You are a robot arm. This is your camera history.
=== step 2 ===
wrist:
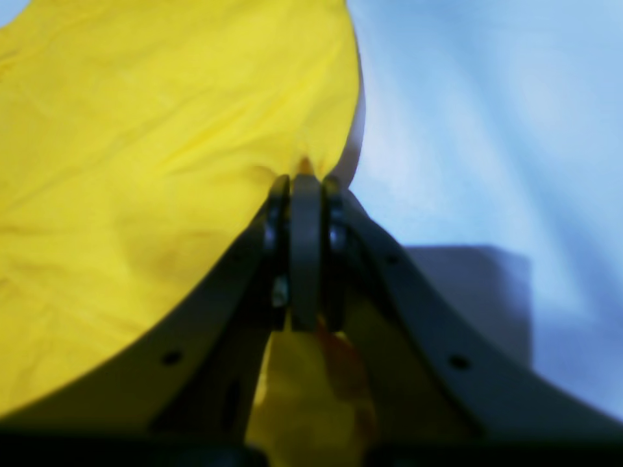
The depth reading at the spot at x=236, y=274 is eight centimetres.
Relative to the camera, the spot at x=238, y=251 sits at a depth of nine centimetres.
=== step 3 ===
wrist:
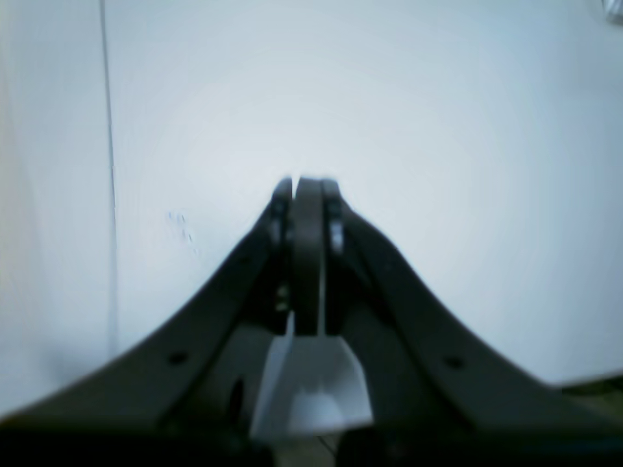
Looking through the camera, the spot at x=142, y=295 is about twenty-one centimetres away.
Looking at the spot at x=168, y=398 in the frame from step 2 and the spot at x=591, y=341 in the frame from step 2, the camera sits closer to the spot at x=168, y=398 in the frame from step 2.
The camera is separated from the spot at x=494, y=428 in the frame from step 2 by five centimetres.
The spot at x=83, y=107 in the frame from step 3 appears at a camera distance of twenty-two centimetres.
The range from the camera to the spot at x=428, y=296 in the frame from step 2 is seven centimetres.
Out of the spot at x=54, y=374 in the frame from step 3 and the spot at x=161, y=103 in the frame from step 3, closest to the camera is the spot at x=54, y=374 in the frame from step 3.
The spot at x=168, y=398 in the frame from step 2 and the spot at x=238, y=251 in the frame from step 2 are four centimetres apart.
